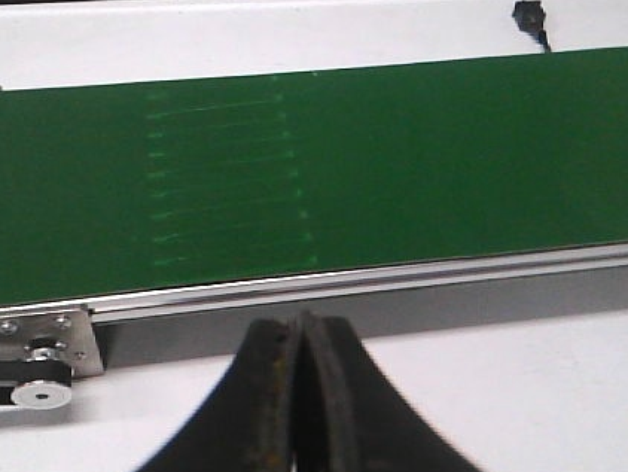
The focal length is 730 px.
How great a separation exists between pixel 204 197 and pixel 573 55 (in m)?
0.255

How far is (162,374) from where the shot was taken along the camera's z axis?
397 millimetres

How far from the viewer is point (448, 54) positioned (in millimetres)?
566

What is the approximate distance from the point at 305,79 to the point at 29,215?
0.582 feet

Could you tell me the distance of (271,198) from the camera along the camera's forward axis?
0.384 metres

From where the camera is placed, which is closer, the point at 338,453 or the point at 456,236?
the point at 338,453

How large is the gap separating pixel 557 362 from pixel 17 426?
0.289 metres

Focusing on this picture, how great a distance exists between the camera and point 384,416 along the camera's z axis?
8.7cm

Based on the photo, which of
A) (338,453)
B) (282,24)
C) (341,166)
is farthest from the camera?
(282,24)

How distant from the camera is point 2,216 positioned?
36.7cm

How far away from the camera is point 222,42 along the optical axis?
21.99 inches

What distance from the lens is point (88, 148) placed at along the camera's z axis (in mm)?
398

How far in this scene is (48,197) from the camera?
1.234 ft

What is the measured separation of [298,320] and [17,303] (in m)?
0.257

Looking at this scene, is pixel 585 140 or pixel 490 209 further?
pixel 585 140

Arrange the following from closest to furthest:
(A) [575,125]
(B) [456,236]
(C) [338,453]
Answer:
(C) [338,453] < (B) [456,236] < (A) [575,125]

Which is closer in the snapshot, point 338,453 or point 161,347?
point 338,453

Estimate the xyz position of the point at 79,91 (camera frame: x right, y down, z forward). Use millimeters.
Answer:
(-137, -85, 422)

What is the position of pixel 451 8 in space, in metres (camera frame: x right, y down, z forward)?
(0.114, -0.189, 0.600)

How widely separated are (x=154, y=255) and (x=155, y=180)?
48mm

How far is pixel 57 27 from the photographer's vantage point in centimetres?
55.9

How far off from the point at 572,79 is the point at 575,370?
17.5cm

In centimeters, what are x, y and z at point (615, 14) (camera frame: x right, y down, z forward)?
(25.0, -18.4, 60.7)
